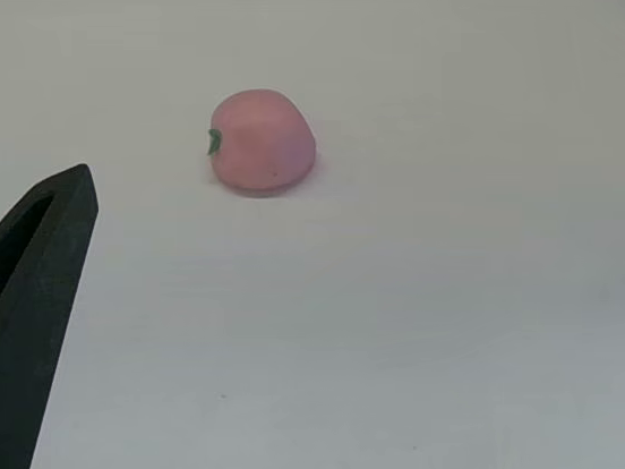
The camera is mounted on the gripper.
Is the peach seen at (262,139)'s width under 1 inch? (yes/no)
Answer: No
